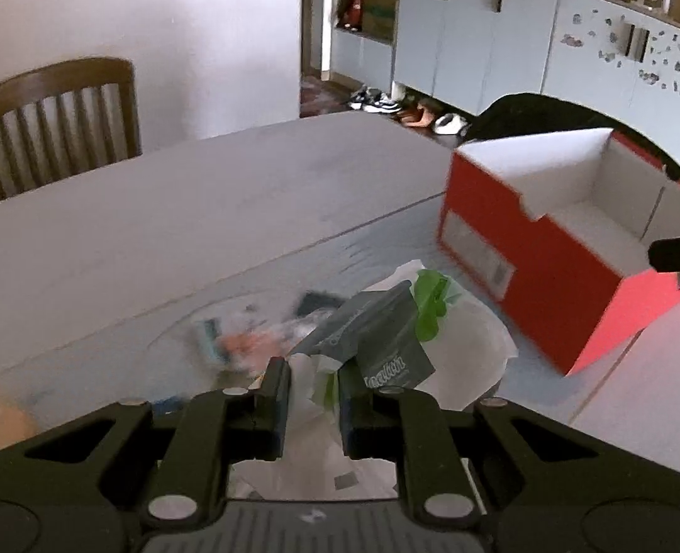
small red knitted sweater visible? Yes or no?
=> no
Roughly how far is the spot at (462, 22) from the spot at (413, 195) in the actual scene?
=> 206.5 centimeters
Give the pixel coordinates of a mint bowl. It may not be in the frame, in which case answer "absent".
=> absent
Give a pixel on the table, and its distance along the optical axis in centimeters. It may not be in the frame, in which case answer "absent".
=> (64, 227), 46.8 centimeters
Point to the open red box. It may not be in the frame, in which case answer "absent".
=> (555, 240)
